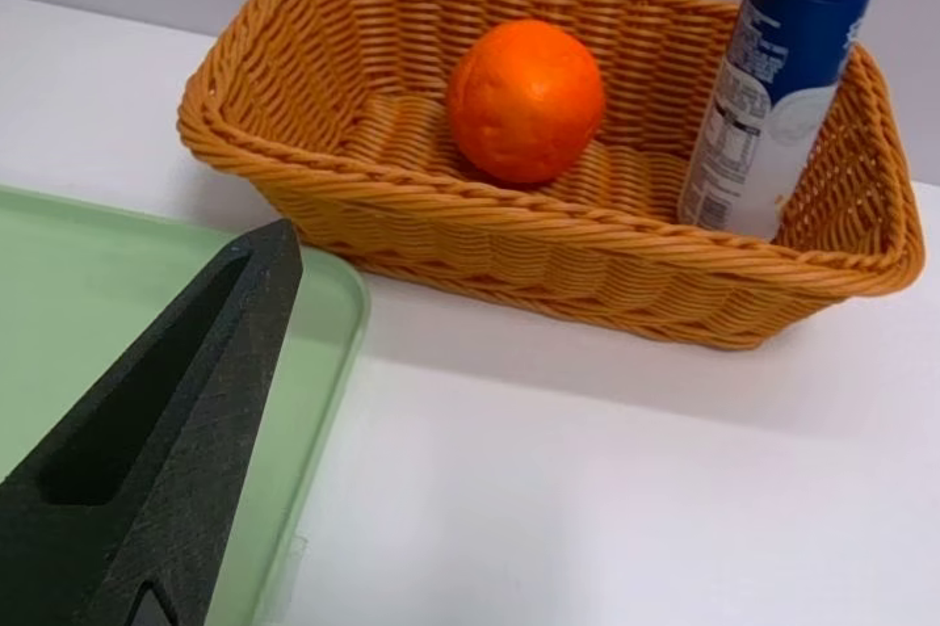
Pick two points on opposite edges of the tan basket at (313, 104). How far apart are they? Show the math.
Actual size ≈ 29.2 cm
Edges: (203, 62), (916, 220)
Size in the image = sqrt((916 - 203)^2 + (220 - 62)^2) = 730 px
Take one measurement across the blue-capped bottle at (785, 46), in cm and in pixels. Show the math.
Actual size ≈ 4.5 cm
Edges: (734, 31), (844, 64)
Size in the image = sqrt((844 - 734)^2 + (64 - 31)^2) = 115 px
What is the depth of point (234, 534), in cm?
29.5
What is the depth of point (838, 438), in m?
0.369
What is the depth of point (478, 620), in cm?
29.1
